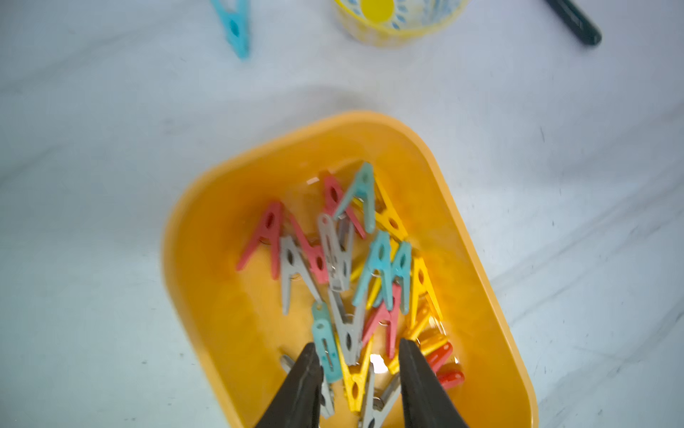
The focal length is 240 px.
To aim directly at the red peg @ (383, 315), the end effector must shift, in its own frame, down.
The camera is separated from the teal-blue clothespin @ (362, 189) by 17 centimetres.
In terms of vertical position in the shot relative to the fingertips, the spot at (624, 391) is further down.
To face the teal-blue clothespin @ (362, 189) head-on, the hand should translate 1 centimetre right and 3 centimetres up.
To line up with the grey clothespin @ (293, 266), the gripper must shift left.
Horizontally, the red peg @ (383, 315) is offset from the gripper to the right.
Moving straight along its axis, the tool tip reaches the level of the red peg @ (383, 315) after 6 centimetres.
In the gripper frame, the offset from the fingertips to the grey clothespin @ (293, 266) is 4 centimetres left, 2 centimetres down and 7 centimetres forward.
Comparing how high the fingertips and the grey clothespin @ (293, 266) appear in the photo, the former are lower.
